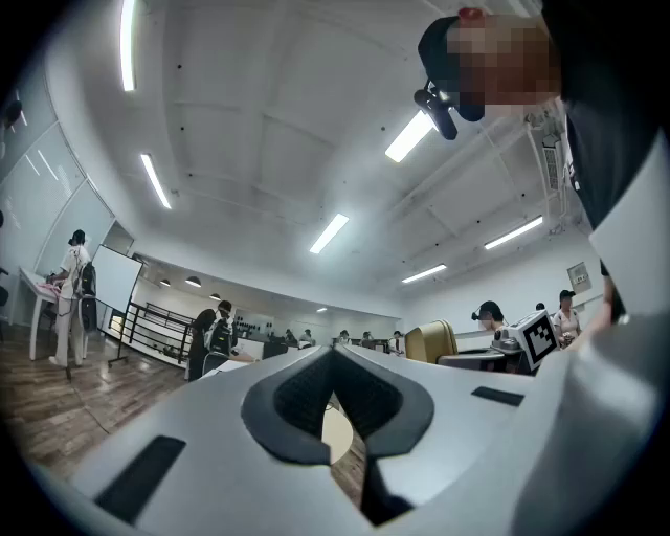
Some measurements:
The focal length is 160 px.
Looking at this photo, what's the depth of point (410, 144)? Use m.
~1.25m
Q: distance between point (337, 178) and point (381, 330)? Use m.
~5.70m
Identify whichever of point (381, 330) and point (357, 257) lies farther from the camera.
point (381, 330)
From where the camera sits, does point (343, 272) lie nearer than point (303, 229)? Write 1 for yes and 0 for no.
0
Camera distance of point (245, 233)? Use m.
~4.02m
Straight-line distance, point (410, 144) to point (303, 229)? Use m.
~3.06m
